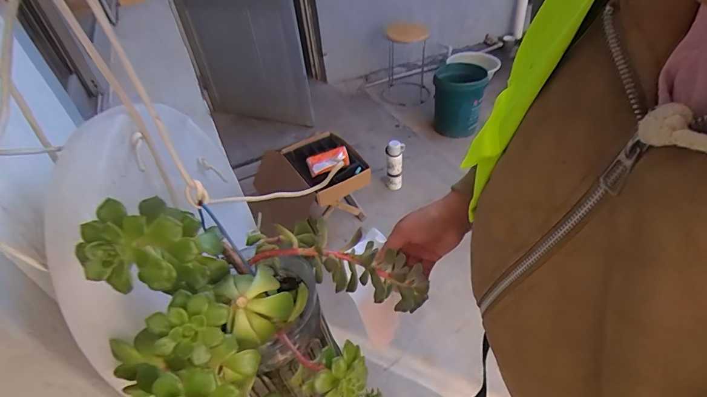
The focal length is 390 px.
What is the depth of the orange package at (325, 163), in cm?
174.8
